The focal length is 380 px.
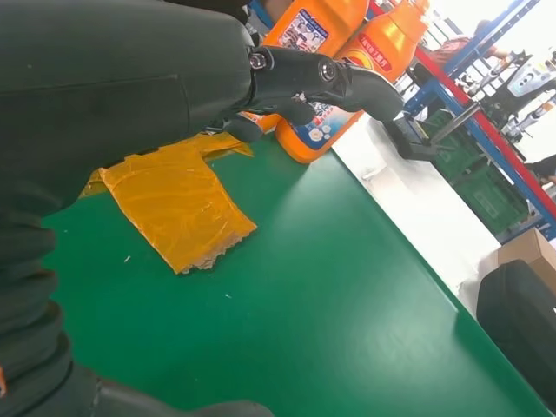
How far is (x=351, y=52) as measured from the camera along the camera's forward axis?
0.500 meters

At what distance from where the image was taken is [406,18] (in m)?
0.465

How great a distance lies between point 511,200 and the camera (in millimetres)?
1952

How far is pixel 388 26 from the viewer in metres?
0.474

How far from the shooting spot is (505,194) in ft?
6.447
